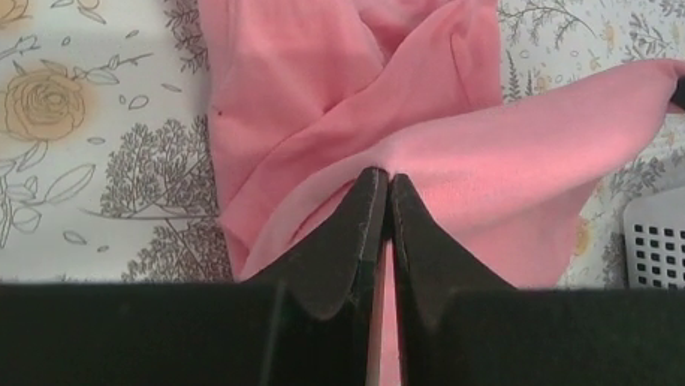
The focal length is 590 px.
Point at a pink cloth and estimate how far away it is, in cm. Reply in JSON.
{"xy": [353, 63], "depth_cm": 27.7}
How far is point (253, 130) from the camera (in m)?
0.257
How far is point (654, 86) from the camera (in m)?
0.261
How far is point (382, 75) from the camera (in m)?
0.294
